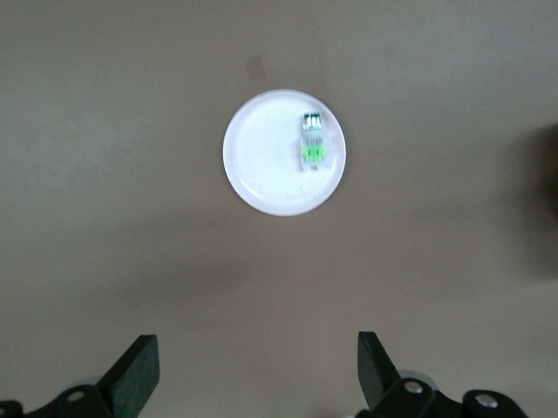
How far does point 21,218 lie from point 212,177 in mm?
326

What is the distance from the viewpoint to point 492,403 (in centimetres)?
9.3

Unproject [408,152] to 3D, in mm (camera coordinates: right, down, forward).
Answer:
(196, -93, 522)

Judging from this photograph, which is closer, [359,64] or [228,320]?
[359,64]

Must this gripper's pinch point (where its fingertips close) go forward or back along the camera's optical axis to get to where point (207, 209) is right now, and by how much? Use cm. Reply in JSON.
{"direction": "forward", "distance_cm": 38.0}

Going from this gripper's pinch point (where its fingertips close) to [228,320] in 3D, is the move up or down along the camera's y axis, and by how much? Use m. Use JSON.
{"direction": "down", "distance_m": 0.123}

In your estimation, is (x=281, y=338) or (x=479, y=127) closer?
(x=479, y=127)

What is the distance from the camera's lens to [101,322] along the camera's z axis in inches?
23.06

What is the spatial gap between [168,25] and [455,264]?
1.912ft

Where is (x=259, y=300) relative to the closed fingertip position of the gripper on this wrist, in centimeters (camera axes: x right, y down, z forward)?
(-2.8, 8.8, 40.9)

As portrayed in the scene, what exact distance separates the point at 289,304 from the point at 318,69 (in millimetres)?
379

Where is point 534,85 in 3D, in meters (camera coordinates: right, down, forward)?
(0.378, -0.190, 0.500)

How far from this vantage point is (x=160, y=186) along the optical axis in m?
0.538

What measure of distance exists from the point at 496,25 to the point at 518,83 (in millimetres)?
89

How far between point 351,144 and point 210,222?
256 millimetres

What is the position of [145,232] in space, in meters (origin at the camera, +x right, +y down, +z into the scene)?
(-0.224, 0.033, 0.554)

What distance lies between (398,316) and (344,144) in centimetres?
30.7

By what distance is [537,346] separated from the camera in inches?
22.79

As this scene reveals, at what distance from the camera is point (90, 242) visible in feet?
1.830

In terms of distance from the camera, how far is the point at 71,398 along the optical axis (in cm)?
10.1

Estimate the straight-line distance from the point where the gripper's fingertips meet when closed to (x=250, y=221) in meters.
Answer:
0.388

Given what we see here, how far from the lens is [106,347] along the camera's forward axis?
595mm

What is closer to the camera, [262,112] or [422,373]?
[262,112]

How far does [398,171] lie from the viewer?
1.733ft

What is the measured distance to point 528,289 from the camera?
56.2 cm
